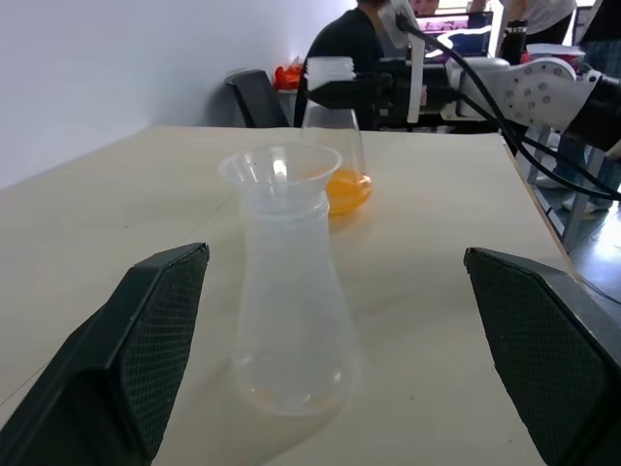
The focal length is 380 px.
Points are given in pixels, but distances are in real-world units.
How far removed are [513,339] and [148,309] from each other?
0.072m

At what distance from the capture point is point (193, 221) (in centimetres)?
43.7

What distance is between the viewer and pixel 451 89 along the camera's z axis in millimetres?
342

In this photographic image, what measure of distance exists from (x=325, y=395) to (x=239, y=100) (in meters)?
0.959

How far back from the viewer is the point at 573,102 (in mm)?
313

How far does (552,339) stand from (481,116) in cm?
32.9

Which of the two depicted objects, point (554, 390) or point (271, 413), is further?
point (271, 413)

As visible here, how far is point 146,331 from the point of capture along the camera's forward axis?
0.065 metres

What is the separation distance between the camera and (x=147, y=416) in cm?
6.6

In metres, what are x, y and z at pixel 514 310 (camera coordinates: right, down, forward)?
(0.042, 0.016, 0.078)

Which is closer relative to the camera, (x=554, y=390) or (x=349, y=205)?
(x=554, y=390)

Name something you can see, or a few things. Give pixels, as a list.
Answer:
- small frosted cone-shaped bottle (288, 292)

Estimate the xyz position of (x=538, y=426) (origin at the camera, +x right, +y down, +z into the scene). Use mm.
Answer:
(43, 36, 71)

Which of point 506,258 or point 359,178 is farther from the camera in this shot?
point 359,178

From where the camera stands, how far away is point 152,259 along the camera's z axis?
0.081 metres

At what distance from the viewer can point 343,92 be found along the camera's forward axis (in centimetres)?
34.0

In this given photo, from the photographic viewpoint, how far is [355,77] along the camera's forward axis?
1.119 feet
